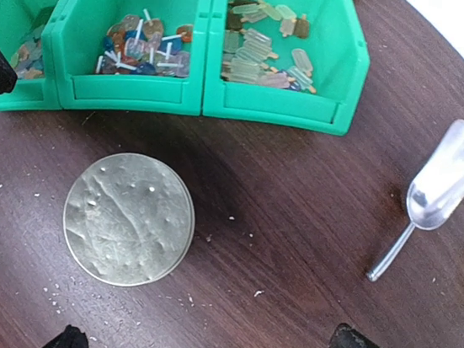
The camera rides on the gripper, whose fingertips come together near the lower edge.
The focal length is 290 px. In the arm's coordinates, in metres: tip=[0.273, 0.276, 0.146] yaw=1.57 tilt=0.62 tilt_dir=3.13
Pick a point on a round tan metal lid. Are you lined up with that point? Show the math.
Round tan metal lid: pixel (129, 212)
Going straight down, the gripper lands at: (207, 294)
Gap right in the picture ~ -0.046 m
Gap up in the picture ~ 0.059 m
Picture right, in the arm's axes = (cos(yaw), sin(yaw)) = (cos(1.57), sin(1.57)) = (0.001, 1.000)
Picture up, in the arm's axes = (-sin(yaw), cos(yaw)) = (-1.000, 0.001)
Move = gap right * picture right + gap up * picture up = -0.046 * (0.001, 1.000) + 0.059 * (-1.000, 0.001) = (-0.059, -0.046) m
Goal = tip + move = (0.273, 0.276) + (-0.059, -0.046) = (0.214, 0.230) m
Distance to move = sqrt((-0.059)**2 + (-0.046)**2) = 0.075 m
Lined up (within 0.02 m)? 0.075 >= 0.02, so no
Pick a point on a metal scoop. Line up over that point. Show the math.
Metal scoop: pixel (440, 187)
Going straight down, the gripper lands at: (207, 294)
Gap right in the picture ~ 0.209 m
Gap up in the picture ~ 0.077 m
Picture right, in the arm's axes = (cos(yaw), sin(yaw)) = (cos(1.57), sin(1.57)) = (0.001, 1.000)
Picture up, in the arm's axes = (-sin(yaw), cos(yaw)) = (-1.000, 0.001)
Move = gap right * picture right + gap up * picture up = 0.209 * (0.001, 1.000) + 0.077 * (-1.000, 0.001) = (-0.077, 0.209) m
Goal = tip + move = (0.273, 0.276) + (-0.077, 0.209) = (0.196, 0.485) m
Distance to move = sqrt((-0.077)**2 + 0.209**2) = 0.223 m
Lined up to begin with (within 0.02 m)? 0.223 >= 0.02, so no
